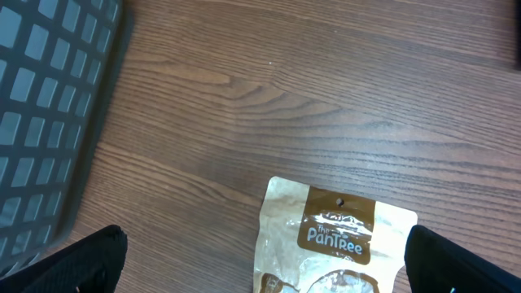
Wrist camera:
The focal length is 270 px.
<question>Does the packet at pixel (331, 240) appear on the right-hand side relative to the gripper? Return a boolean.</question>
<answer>true</answer>
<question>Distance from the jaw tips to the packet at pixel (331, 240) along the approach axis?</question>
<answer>0.126 m</answer>
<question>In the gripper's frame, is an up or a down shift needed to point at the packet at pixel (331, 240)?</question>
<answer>down</answer>
